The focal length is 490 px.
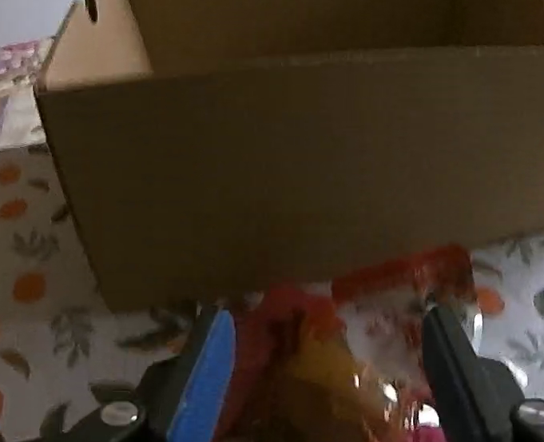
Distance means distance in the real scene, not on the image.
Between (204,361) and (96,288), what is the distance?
0.161 meters

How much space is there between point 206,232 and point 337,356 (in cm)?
7.2

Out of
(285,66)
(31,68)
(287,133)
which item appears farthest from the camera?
(31,68)

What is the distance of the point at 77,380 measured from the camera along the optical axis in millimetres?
202

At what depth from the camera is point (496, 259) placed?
0.835ft

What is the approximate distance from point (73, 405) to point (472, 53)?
0.219m

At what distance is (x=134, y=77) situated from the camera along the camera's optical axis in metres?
0.147

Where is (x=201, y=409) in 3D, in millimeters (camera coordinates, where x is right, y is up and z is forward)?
(-15, -37, 92)

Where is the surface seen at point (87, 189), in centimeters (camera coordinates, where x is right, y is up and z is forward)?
(-6.8, 1.1, 17.2)

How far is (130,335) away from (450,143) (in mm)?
169

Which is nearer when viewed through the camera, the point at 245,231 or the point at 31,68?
the point at 245,231

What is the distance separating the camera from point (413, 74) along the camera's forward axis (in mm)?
167

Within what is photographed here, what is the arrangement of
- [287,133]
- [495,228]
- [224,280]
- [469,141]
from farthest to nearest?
[495,228] > [224,280] > [469,141] > [287,133]

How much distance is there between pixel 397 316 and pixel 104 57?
19.7cm

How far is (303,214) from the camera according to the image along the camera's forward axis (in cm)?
20.6

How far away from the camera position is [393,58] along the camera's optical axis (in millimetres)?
160

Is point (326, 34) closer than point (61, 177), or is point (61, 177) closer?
point (61, 177)

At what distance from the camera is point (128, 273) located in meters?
0.209

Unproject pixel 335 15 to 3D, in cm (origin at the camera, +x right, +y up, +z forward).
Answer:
(5.0, 17.0, 38.0)

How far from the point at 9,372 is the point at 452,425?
20.1 cm

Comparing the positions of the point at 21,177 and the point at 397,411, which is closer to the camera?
the point at 397,411

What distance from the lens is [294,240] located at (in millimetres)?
218

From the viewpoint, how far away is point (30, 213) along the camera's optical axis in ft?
0.929
